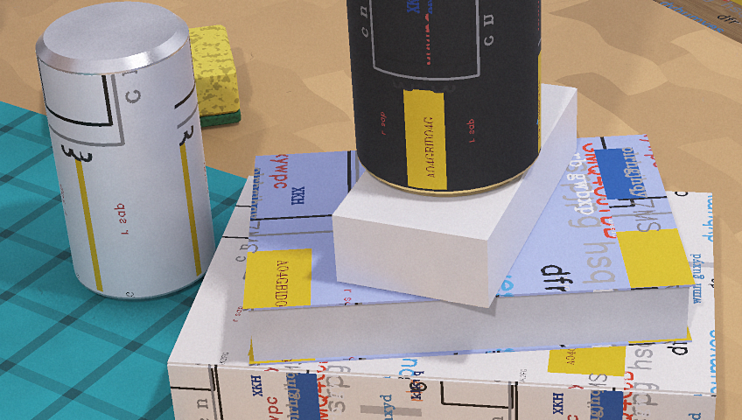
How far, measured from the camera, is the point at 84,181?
71.9cm

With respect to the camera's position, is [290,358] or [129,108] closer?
[290,358]

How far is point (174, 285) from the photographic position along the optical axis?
748 mm

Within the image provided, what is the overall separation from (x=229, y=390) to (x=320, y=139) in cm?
24.2

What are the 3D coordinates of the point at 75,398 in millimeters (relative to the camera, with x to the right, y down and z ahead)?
(-123, 79, 694)

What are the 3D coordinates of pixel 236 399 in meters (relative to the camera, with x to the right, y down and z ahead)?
(-0.054, 0.076, 0.663)

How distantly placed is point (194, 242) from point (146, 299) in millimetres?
34

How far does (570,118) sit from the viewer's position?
2.322ft

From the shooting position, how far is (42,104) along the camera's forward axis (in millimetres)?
926

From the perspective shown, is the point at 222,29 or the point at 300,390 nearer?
the point at 300,390

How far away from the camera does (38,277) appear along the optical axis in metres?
0.77

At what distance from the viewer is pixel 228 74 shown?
0.88m

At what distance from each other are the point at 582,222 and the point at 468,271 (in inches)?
2.99

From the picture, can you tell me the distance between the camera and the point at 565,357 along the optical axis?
0.65 meters

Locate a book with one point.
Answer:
[547,299]

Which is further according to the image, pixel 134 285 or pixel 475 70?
pixel 134 285

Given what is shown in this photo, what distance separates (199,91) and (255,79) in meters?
0.07

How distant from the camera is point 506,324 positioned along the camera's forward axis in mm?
648
